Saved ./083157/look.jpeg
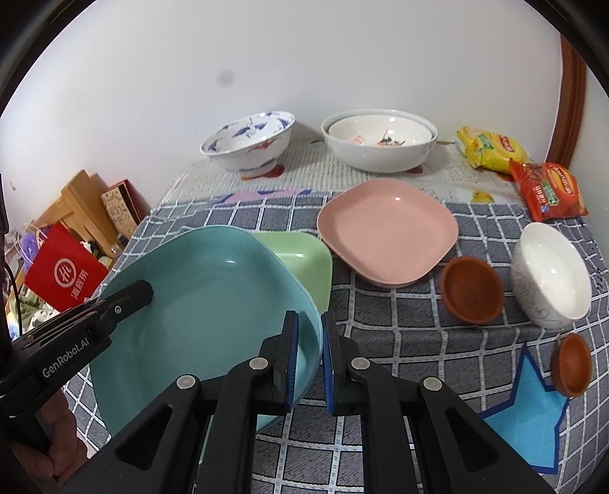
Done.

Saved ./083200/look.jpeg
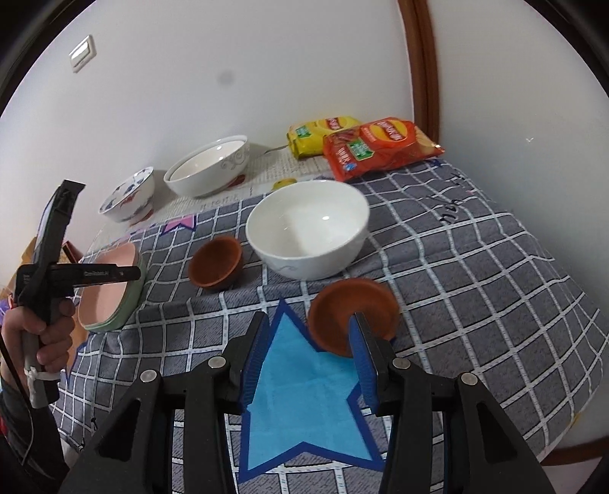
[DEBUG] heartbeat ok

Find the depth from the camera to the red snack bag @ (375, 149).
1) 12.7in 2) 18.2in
1)
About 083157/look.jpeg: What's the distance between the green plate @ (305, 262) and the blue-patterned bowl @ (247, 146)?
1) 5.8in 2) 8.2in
2)
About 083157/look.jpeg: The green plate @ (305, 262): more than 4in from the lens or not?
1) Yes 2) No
1)
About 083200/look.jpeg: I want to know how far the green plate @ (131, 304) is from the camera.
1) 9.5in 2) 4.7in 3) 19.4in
1)
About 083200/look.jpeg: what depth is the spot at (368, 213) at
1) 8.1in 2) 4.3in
1)
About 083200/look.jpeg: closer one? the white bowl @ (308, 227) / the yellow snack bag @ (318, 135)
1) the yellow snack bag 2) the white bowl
2)
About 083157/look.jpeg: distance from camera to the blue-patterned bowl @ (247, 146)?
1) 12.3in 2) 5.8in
1)
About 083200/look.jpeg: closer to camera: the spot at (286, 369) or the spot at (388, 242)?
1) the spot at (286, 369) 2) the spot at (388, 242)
1)
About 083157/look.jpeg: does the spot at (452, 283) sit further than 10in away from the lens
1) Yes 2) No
2)
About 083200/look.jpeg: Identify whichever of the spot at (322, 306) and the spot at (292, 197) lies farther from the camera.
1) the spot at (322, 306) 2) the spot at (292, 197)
2)
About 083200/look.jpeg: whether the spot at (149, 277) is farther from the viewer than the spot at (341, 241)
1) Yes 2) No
1)
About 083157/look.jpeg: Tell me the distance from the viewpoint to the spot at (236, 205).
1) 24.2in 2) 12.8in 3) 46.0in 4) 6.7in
2)
